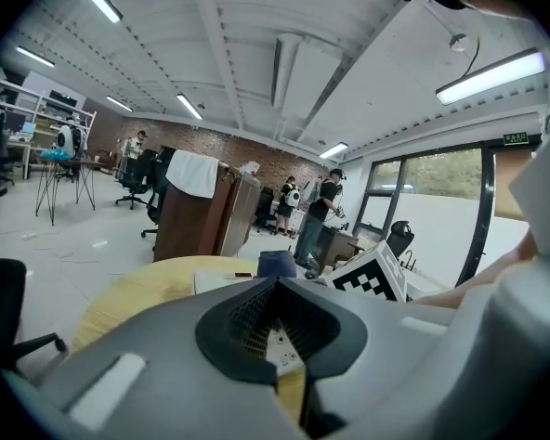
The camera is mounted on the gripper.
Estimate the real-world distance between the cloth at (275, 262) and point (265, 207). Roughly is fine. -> 3.5 meters
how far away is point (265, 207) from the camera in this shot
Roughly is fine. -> 3.7 meters
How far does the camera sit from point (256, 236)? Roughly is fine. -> 3.0 meters
